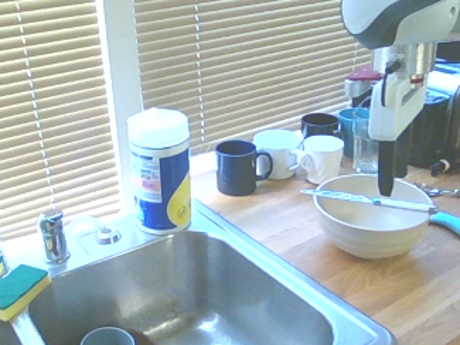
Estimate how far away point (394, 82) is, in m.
0.735
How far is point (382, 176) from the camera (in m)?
0.808
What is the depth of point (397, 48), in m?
0.756
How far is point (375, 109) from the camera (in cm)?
74.1
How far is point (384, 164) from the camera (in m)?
0.799
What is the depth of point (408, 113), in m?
0.796
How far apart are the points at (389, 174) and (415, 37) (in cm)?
21.8
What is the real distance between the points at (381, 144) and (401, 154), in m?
0.110
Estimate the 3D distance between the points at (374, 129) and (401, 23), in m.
0.163
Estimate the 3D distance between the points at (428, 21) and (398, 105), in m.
0.126
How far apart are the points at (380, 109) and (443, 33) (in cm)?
12.2
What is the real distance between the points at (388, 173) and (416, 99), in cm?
12.5
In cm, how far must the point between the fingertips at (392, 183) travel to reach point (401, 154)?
5.2
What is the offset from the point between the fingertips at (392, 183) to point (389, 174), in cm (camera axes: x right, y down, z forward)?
-2.5, -1.5, -5.5
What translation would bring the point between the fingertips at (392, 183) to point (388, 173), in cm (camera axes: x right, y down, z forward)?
-2.7, -1.7, -5.5
